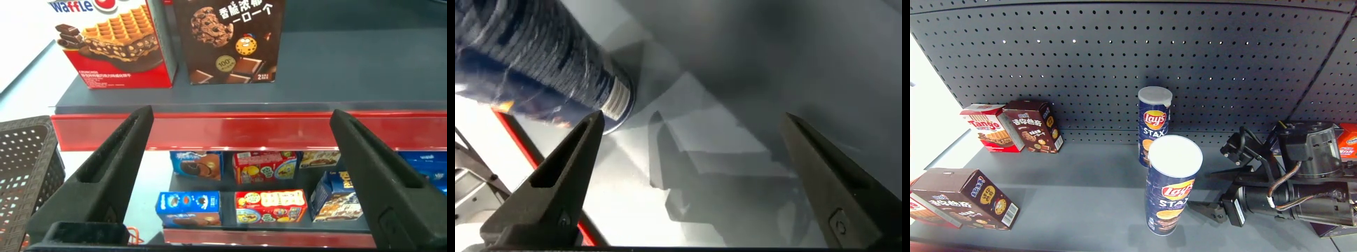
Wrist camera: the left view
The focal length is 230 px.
camera distance the surface at (354,212) minus the surface at (433,49) (centimetres) = 20.2
the surface at (319,95)-the surface at (400,175) closer to camera = surface at (400,175)
closer one (the surface at (352,230), the surface at (332,83)) = surface at (332,83)
depth of the surface at (175,142) (centimetres) = 21.7
range the surface at (332,83) to the surface at (400,175) (centimetres) = 15.7
Euclidean distance the surface at (175,142) to the surface at (433,49) (centimetres) = 29.9
